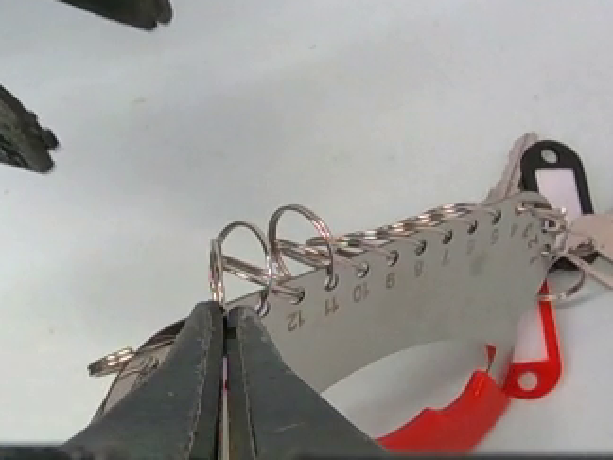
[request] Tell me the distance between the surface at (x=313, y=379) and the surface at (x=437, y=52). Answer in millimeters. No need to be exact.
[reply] Just about 173 mm.
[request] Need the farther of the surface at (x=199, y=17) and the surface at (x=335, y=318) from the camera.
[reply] Farther: the surface at (x=199, y=17)
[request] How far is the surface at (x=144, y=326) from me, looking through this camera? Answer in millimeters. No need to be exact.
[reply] The camera is 274 mm from the surface at (x=144, y=326).
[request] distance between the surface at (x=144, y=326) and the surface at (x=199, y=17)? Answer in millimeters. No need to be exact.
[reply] Estimated: 148 mm.
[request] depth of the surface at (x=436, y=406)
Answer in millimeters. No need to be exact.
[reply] 246 mm from the camera.
